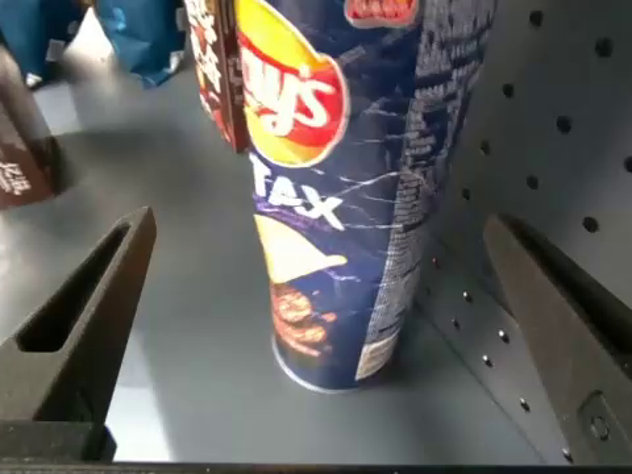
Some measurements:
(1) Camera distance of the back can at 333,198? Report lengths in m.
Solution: Around 0.137 metres.
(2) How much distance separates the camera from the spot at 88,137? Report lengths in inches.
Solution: 15.0 inches or so.
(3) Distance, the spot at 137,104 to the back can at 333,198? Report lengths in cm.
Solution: approx 36.0 centimetres
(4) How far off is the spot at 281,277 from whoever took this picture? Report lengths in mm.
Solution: Roughly 180 millimetres from the viewpoint.
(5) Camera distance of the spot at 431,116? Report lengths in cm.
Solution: It's roughly 11.8 centimetres from the lens.
